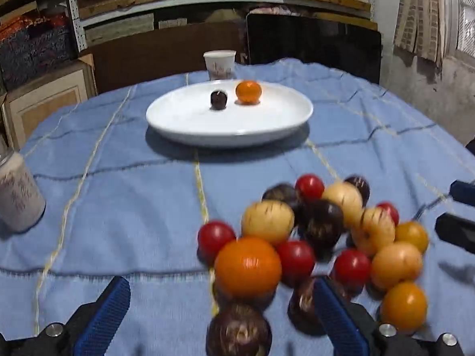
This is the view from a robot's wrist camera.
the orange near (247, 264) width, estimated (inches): 1.7
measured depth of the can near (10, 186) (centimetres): 19.6
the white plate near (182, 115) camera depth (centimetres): 38.7
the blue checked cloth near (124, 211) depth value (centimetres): 24.3
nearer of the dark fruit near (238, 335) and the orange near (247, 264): dark fruit
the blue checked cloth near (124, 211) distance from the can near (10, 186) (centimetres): 14.0
